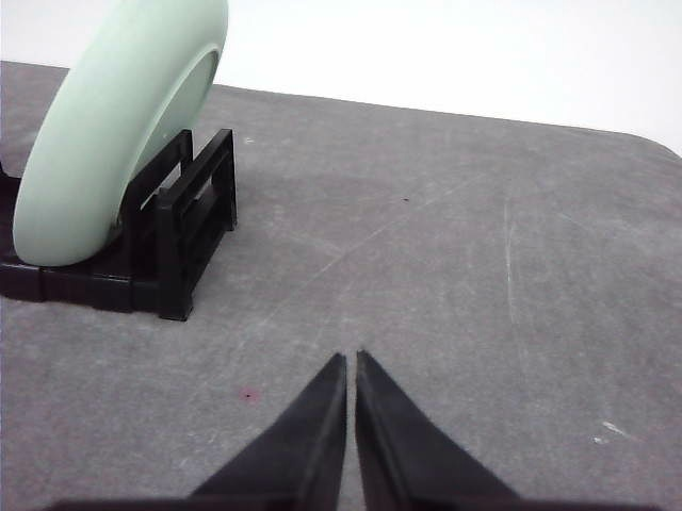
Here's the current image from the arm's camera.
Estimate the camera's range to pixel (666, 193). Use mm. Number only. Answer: 536
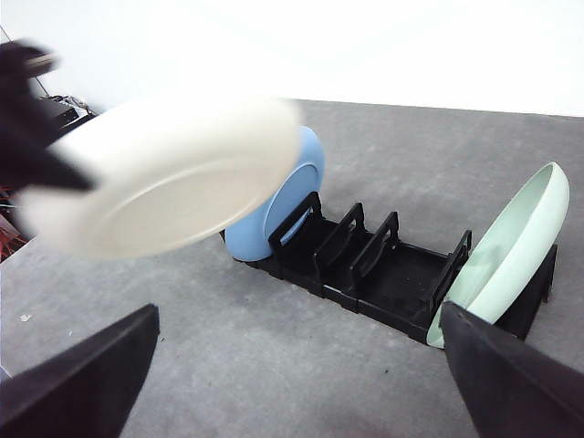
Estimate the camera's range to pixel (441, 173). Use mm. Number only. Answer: 655
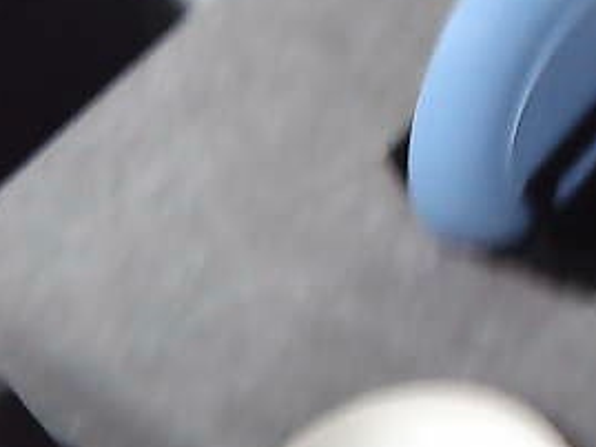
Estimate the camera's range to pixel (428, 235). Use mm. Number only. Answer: 617
